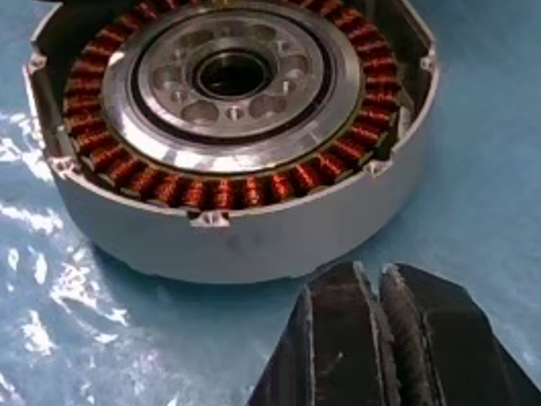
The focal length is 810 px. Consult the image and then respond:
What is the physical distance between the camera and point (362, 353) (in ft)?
0.247

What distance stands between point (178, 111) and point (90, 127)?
20mm

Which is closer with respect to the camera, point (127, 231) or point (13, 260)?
point (127, 231)

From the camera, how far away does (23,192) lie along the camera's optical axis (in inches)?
7.96

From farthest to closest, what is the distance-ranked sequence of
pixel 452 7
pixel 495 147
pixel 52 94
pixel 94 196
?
pixel 452 7
pixel 495 147
pixel 52 94
pixel 94 196

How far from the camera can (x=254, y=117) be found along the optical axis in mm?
176

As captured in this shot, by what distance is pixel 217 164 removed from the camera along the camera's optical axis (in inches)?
6.67

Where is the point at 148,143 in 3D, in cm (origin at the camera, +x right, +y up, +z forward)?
(-2.6, 1.2, 17.4)

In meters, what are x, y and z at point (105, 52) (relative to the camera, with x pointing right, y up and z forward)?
(-0.039, 0.035, 0.190)

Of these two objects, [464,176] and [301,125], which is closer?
[301,125]

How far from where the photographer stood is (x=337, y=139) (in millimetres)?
172

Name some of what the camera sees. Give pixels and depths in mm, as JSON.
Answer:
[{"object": "motor housing", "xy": [231, 121], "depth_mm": 175}]

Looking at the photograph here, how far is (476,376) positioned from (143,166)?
111mm

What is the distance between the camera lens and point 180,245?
16.6 centimetres

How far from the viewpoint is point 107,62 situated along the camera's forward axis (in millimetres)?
188

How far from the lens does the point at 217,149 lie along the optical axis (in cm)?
17.2

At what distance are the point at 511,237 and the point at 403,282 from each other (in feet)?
0.369

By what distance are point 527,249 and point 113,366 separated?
0.098 metres
